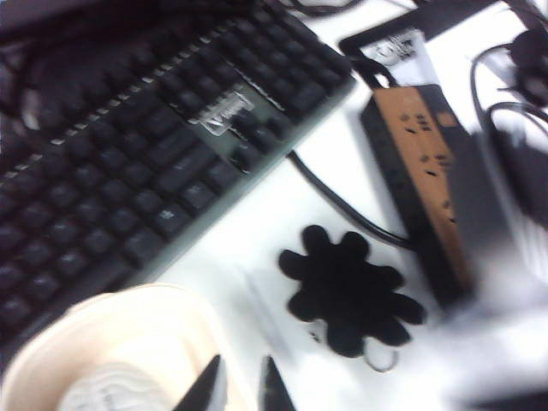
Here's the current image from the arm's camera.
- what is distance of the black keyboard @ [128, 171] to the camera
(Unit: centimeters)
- about 26.1cm
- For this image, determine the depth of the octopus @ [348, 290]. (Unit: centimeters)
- about 24.0cm
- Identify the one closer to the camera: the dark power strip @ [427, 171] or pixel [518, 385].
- pixel [518, 385]
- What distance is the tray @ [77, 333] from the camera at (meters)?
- about 0.217m
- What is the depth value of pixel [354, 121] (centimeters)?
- about 36.3cm
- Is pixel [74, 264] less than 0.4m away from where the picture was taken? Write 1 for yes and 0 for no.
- 1
